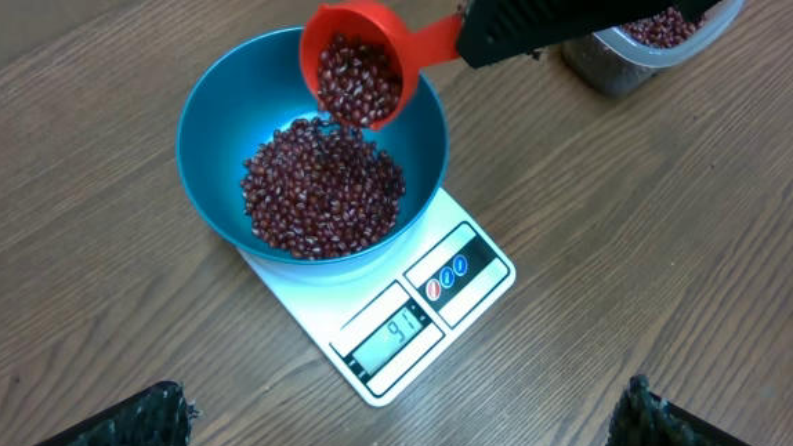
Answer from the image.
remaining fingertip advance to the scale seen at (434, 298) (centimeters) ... 21.6
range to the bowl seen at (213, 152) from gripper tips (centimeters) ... 26.5
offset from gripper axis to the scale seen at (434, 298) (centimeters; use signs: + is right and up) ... 1.9, -10.9
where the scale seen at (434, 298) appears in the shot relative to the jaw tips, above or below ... above
